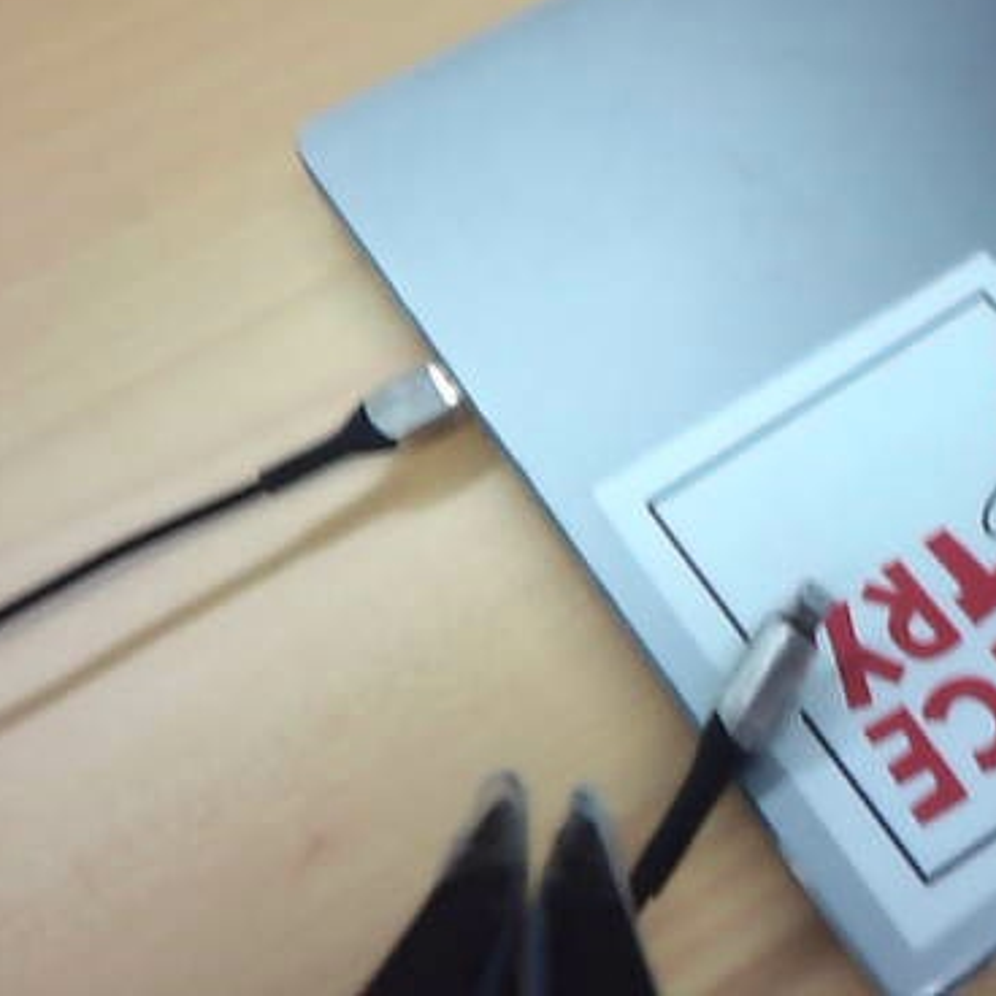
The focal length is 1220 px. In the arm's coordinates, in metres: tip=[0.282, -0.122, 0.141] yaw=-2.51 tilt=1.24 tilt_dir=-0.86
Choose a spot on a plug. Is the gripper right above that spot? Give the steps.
Plug: at (410, 407)
Spot straight below the gripper: below the image
Error right in the image ≈ -0.061 m
Error up in the image ≈ 0.120 m
Image right, in the arm's axes = (cos(yaw), sin(yaw)) = (cos(-2.51), sin(-2.51)) = (-0.807, -0.590)
Image up, in the arm's axes = (-sin(yaw), cos(yaw)) = (0.590, -0.807)
Move = error right × image right + error up × image up = -0.061 × (-0.807, -0.590) + 0.120 × (0.590, -0.807) = (0.120, -0.061) m
Goal = tip + move = (0.282, -0.122) + (0.120, -0.061) = (0.402, -0.183) m
Length of the move = √(0.120² + (-0.061)²) = 0.135 m
Lined up (within 0.02 m)? 0.135 ≥ 0.02, so no
